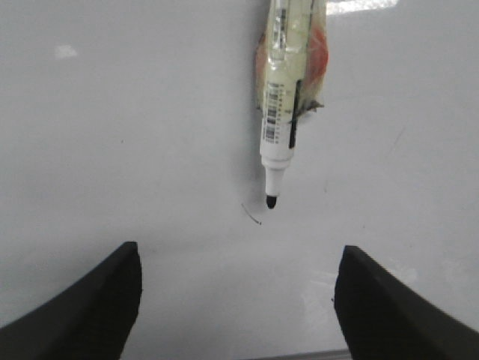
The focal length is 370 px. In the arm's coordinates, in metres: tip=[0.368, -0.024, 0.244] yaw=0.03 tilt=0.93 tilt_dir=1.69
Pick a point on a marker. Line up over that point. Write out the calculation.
Marker: at (290, 76)
Spot straight below the gripper: (254, 330)
Error right in the picture ≈ 0.019 m
Error up in the picture ≈ 0.066 m
Picture right, in the arm's axes = (cos(yaw), sin(yaw)) = (cos(0.03), sin(0.03)) = (1.000, 0.030)
Picture up, in the arm's axes = (-sin(yaw), cos(yaw)) = (-0.030, 1.000)
Move = error right * picture right + error up * picture up = 0.019 * (1.000, 0.030) + 0.066 * (-0.030, 1.000) = (0.017, 0.067) m
Target = tip + move = (0.368, -0.024) + (0.017, 0.067) = (0.385, 0.043) m
Length of the move = sqrt(0.017^2 + 0.067^2) = 0.069 m
Lined up to begin with (within 0.02 m)? 0.069 >= 0.02, so no
